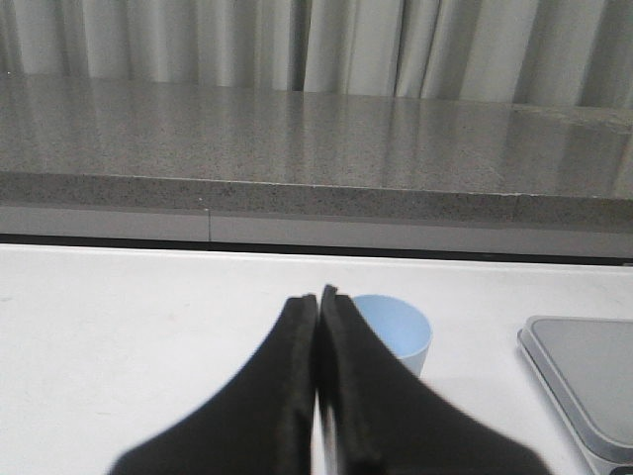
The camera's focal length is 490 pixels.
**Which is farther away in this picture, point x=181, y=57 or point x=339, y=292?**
point x=181, y=57

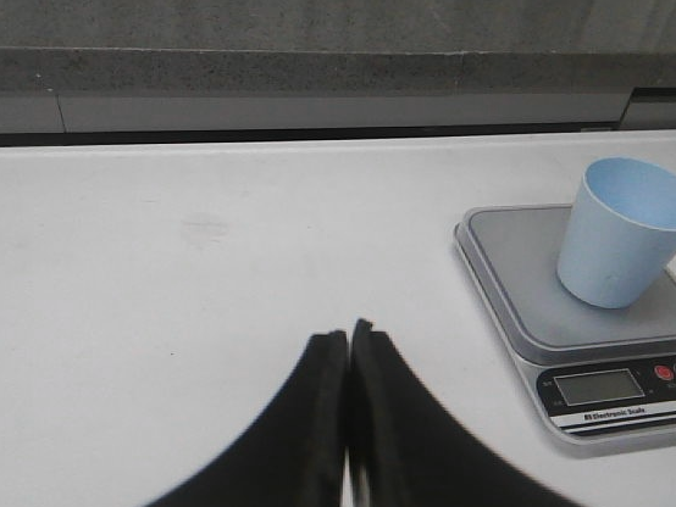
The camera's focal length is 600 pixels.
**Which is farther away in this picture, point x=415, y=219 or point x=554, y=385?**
point x=415, y=219

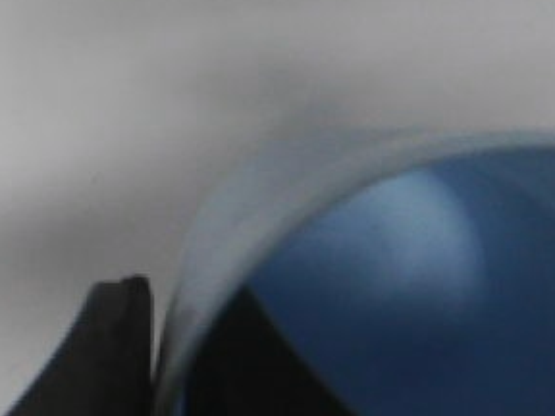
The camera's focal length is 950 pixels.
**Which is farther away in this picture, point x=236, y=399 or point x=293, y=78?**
point x=293, y=78

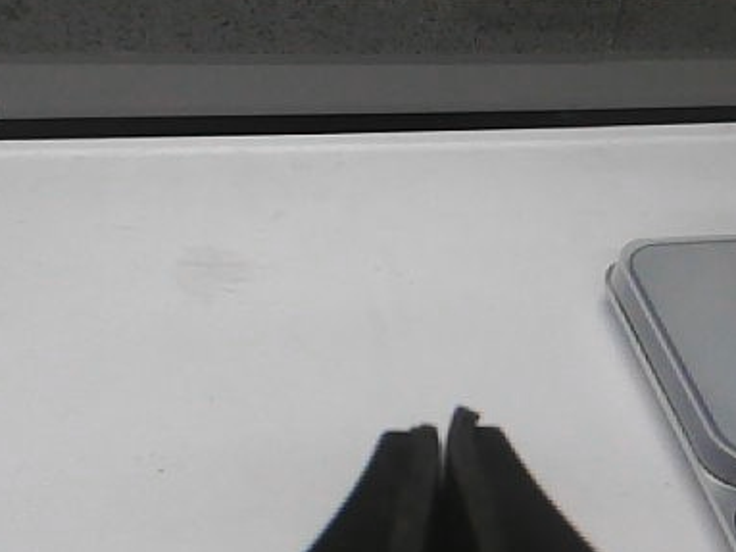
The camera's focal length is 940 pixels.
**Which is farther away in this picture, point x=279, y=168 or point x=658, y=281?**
point x=279, y=168

